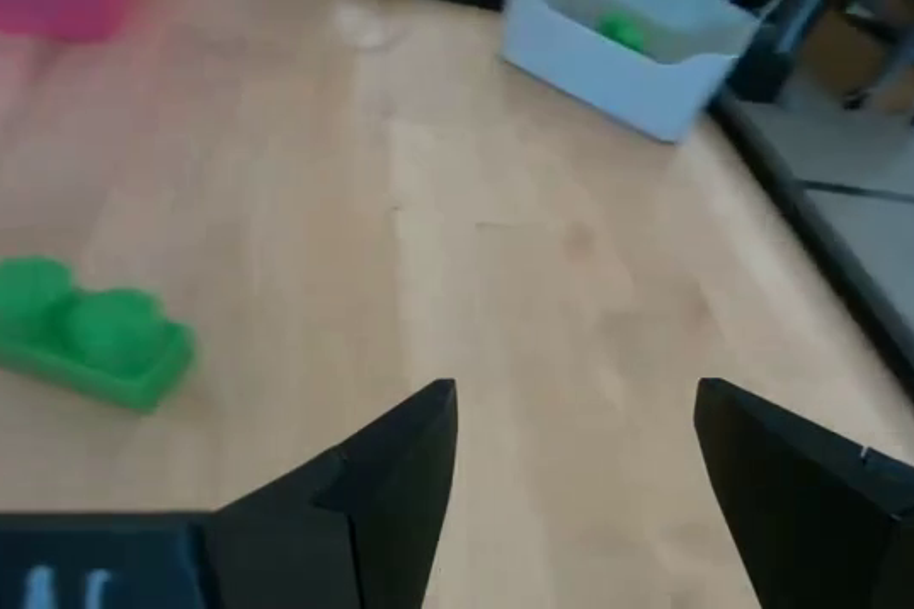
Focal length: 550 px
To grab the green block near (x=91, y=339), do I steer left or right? left
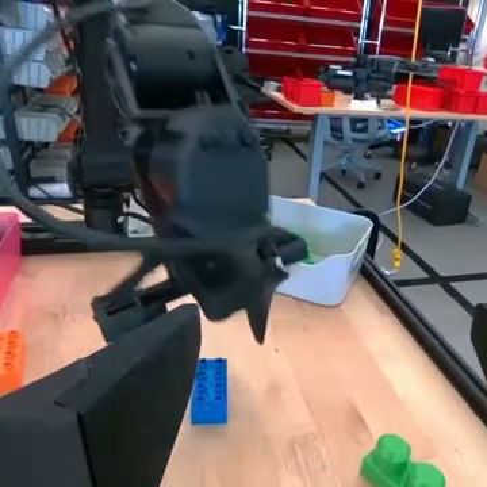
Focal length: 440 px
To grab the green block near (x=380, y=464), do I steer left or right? right
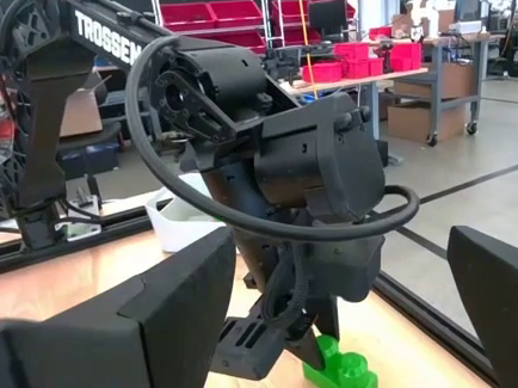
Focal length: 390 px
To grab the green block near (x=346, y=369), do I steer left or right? right
